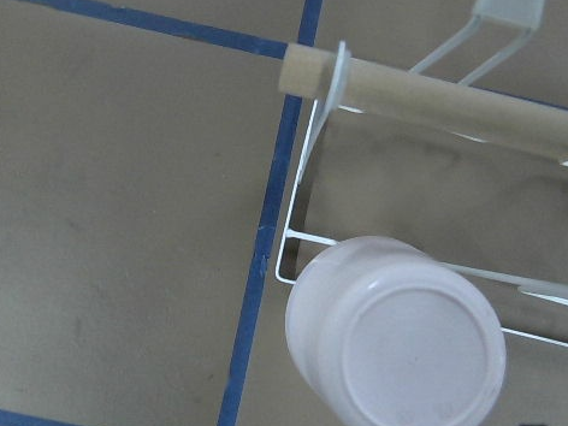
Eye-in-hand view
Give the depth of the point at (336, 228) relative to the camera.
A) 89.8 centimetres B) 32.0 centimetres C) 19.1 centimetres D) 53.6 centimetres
B) 32.0 centimetres
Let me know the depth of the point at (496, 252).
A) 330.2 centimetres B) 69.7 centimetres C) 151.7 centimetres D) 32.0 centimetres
D) 32.0 centimetres
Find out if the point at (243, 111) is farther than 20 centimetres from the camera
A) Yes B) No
A) Yes
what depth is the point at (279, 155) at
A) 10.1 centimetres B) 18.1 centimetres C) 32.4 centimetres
C) 32.4 centimetres
